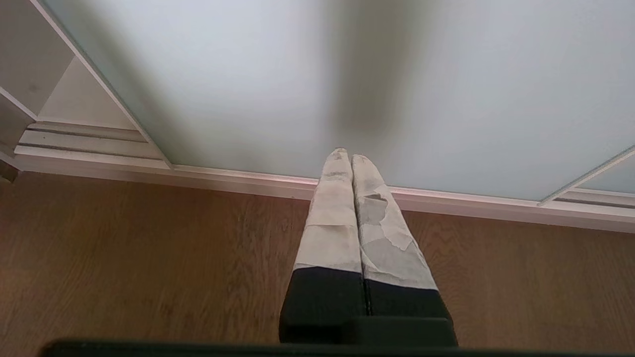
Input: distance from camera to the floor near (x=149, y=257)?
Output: 0.68 m.
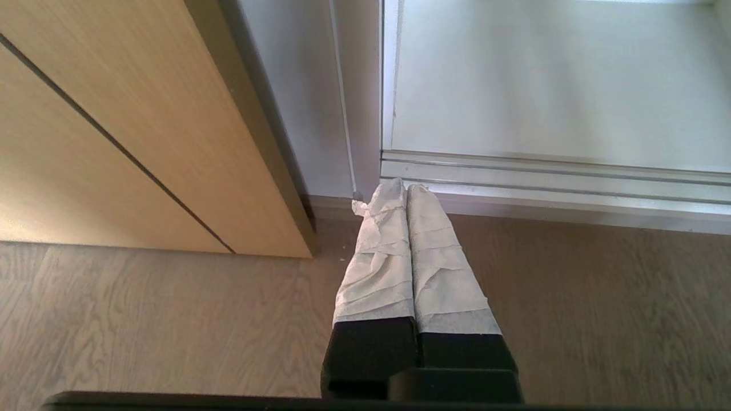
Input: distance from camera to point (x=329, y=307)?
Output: 0.67 m.
